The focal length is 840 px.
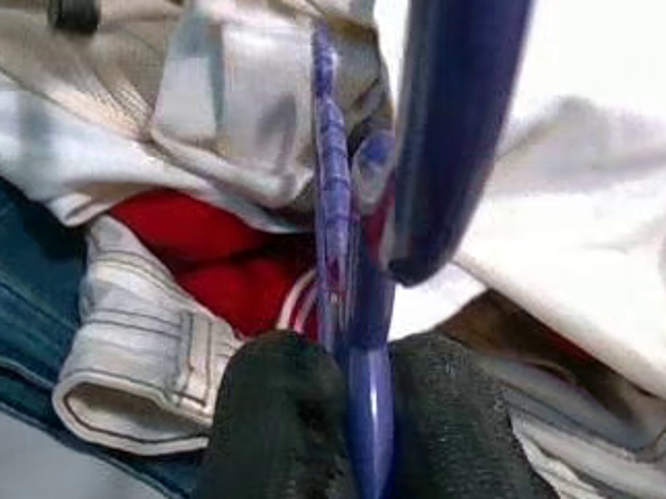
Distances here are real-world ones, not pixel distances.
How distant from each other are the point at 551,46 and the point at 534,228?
62 millimetres

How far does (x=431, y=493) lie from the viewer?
0.213 ft

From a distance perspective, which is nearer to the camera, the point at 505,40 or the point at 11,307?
the point at 505,40

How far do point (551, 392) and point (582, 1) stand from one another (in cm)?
13.7

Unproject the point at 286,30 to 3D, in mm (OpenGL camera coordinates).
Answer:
(-15, 72, -281)

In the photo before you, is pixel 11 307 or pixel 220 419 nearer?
pixel 220 419

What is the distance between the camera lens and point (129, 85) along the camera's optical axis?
0.308m

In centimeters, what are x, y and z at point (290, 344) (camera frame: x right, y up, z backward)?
(-0.4, -0.9, -8.0)

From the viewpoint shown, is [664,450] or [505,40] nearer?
[505,40]

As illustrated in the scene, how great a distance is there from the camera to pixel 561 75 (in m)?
0.281

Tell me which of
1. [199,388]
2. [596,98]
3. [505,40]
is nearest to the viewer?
[505,40]

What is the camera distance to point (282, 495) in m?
0.061

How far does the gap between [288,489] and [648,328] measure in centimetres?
22.5

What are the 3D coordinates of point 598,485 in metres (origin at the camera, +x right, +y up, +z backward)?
(0.092, -0.082, -0.285)

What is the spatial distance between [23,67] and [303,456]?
0.912ft

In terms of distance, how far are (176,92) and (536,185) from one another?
12.5 cm

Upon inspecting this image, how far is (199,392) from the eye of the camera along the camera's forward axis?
0.235 metres

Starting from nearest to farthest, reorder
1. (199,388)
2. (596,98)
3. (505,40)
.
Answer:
1. (505,40)
2. (199,388)
3. (596,98)

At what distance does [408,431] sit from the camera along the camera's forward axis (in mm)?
72

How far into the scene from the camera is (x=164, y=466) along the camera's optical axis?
250mm

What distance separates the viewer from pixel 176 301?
0.902 feet

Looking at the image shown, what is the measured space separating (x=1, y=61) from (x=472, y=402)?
0.923ft

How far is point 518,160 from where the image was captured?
0.902 ft
